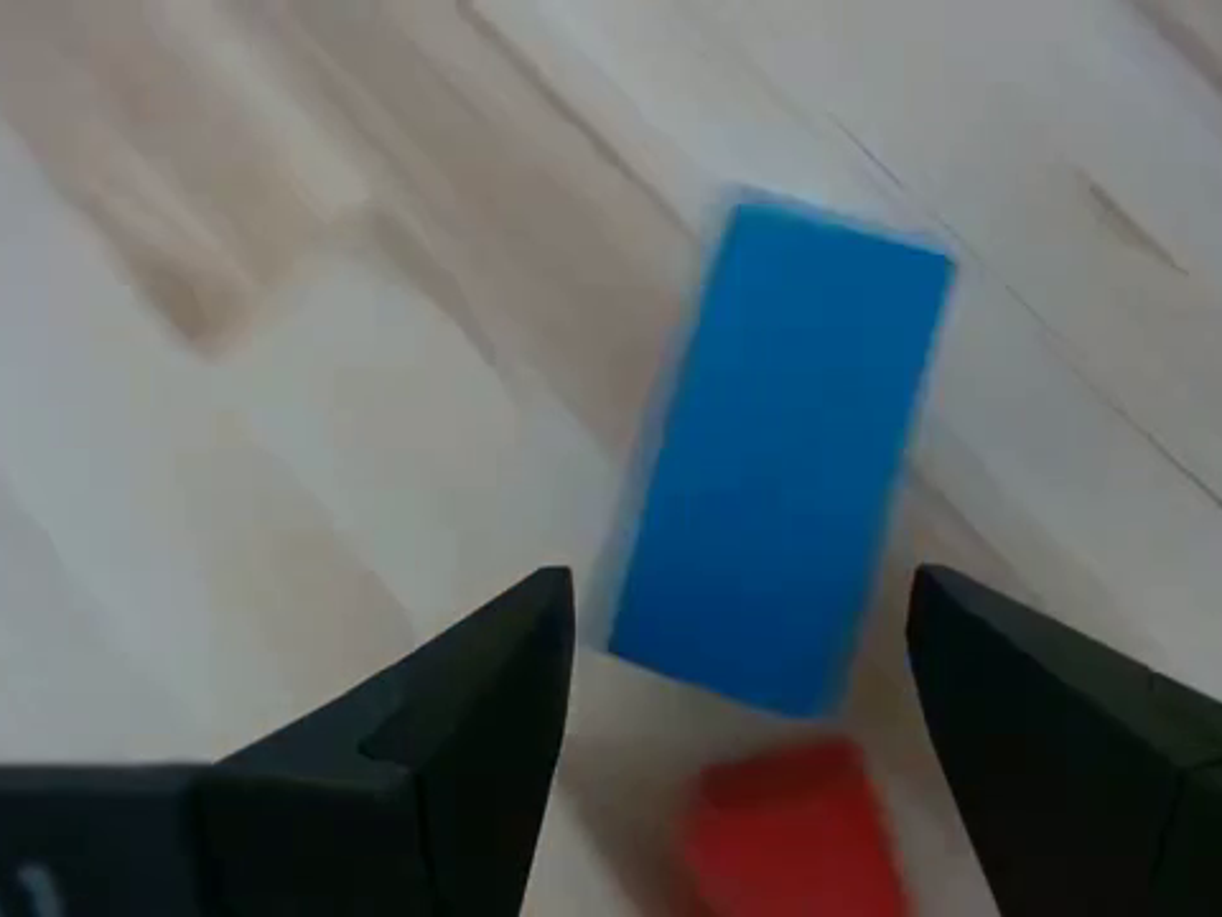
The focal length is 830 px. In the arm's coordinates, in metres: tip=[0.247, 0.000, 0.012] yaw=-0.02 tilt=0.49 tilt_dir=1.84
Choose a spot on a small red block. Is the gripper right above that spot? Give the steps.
Small red block: at (793, 816)
Spot straight below the gripper: (757, 607)
Error right in the picture ≈ 0.005 m
Error up in the picture ≈ -0.026 m
Picture right, in the arm's axes = (cos(yaw), sin(yaw)) = (cos(-0.02), sin(-0.02)) = (1.000, -0.020)
Picture up, in the arm's axes = (-sin(yaw), cos(yaw)) = (0.020, 1.000)
Move = error right × picture right + error up × picture up = 0.005 × (1.000, -0.020) + (-0.026) × (0.020, 1.000) = (0.004, -0.026) m
Goal = tip + move = (0.247, 0.000) + (0.004, -0.026) = (0.251, -0.026) m
Length of the move = √(0.004² + (-0.026)²) = 0.026 m
Lined up (within 0.02 m)? 0.026 ≥ 0.02, so no
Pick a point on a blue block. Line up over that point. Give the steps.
Blue block: at (785, 490)
Spot straight below the gripper: (757, 607)
Error right in the picture ≈ 0.004 m
Error up in the picture ≈ 0.015 m
Picture right, in the arm's axes = (cos(yaw), sin(yaw)) = (cos(-0.02), sin(-0.02)) = (1.000, -0.020)
Picture up, in the arm's axes = (-sin(yaw), cos(yaw)) = (0.020, 1.000)
Move = error right × picture right + error up × picture up = 0.004 × (1.000, -0.020) + 0.015 × (0.020, 1.000) = (0.004, 0.015) m
Goal = tip + move = (0.247, 0.000) + (0.004, 0.015) = (0.251, 0.015) m
Length of the move = √(0.004² + 0.015²) = 0.016 m
Lined up already (within 0.02 m)? 0.016 < 0.02, so yes
